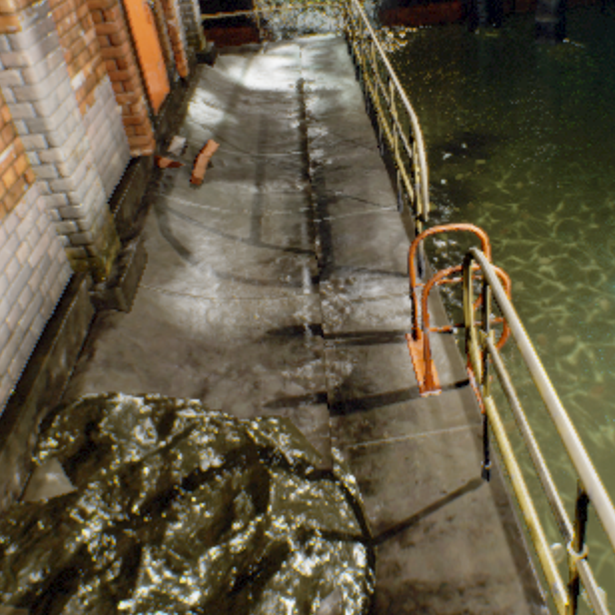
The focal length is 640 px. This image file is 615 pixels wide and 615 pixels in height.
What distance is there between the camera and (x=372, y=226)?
5411 millimetres

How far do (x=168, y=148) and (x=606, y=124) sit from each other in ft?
47.5

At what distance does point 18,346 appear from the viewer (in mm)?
3459

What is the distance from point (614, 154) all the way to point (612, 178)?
3.67ft

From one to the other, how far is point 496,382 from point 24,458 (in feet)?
28.1

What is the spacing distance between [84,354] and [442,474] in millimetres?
2092

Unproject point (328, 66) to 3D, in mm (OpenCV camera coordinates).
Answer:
(317, -3644, 9172)

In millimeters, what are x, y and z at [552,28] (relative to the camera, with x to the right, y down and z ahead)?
(5165, -5874, 12223)

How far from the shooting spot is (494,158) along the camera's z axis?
1629 centimetres

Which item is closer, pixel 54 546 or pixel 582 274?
pixel 54 546

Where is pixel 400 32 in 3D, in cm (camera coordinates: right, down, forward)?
(226, -673, 1458)

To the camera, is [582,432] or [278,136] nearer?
[278,136]

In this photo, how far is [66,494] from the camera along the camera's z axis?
320 centimetres

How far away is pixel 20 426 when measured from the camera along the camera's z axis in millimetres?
3232

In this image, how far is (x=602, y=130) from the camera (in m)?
16.3

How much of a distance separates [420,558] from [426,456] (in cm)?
55

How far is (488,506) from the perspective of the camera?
10.6ft

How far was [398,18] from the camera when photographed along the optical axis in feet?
48.7

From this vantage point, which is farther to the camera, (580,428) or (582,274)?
(582,274)

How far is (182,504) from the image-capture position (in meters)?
3.17

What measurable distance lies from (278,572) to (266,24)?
1446 centimetres

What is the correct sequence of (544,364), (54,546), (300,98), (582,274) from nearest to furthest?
(54,546), (300,98), (544,364), (582,274)

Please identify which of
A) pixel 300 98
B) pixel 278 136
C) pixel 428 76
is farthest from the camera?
pixel 428 76
